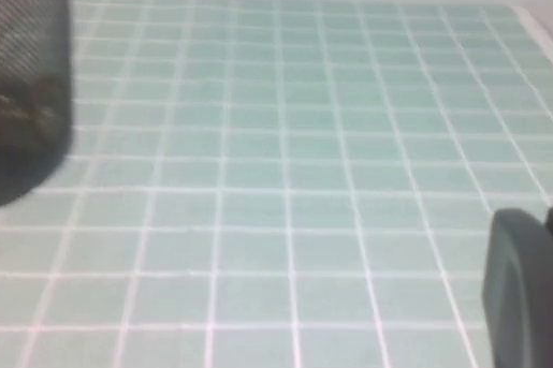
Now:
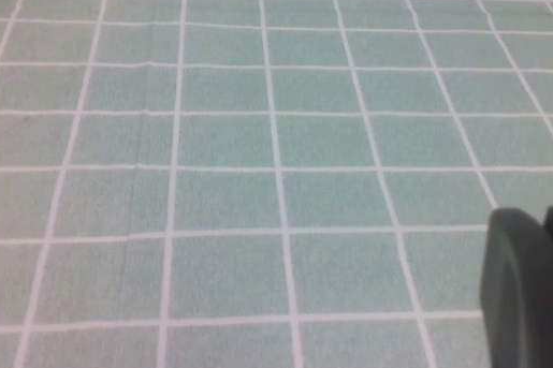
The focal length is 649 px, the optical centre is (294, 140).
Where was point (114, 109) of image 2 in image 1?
[158, 326]
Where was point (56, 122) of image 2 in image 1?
[107, 342]
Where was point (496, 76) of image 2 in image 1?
hidden
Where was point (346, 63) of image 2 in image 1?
[365, 271]
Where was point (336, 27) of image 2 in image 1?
[356, 230]
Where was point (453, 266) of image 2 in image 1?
out of view
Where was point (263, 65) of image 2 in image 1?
[290, 275]
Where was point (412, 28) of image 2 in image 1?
[425, 231]
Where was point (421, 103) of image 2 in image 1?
[434, 317]
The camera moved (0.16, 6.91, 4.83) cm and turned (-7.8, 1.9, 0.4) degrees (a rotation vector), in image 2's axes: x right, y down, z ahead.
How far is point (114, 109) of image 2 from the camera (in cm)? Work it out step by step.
In image 1: (158, 326)
Lens distortion: small
Without the rotation = (158, 326) rotated by (7.8, -1.9, -0.4) degrees = (141, 235)
Disparity in y = 235 - 109 = 126 px
Pixels from centre = 235 - 140 = 95 px
Depth = (focal length * move down - pixels from centre * move ahead) / disparity = (649 * 6.91 - 95 * 4.83) / 126 = (4484.59 - 458.85) / 126 = 4025.74 / 126 = 32.0 cm
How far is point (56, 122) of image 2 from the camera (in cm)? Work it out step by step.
In image 1: (107, 342)
Lens distortion: small
Without the rotation = (107, 342) rotated by (7.8, -1.9, -0.4) degrees = (91, 251)
Disparity in y = 251 - 122 = 129 px
Pixels from centre = 251 - 140 = 111 px
Depth = (focal length * move down - pixels from centre * move ahead) / disparity = (649 * 6.91 - 111 * 4.83) / 129 = (4484.59 - 536.13) / 129 = 3948.46 / 129 = 30.6 cm
